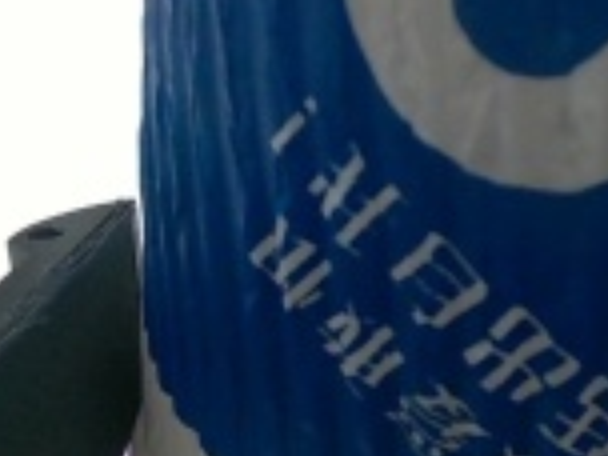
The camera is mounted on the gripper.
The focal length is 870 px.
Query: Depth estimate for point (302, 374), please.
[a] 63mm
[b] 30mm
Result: [a]
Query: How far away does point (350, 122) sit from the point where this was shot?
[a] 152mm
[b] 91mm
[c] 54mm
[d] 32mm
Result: [c]
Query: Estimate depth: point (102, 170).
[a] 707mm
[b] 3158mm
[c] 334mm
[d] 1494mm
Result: [c]
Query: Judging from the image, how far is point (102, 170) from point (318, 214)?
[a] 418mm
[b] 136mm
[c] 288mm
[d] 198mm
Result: [c]
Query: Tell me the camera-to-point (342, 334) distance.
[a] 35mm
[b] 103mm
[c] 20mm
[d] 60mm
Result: [d]
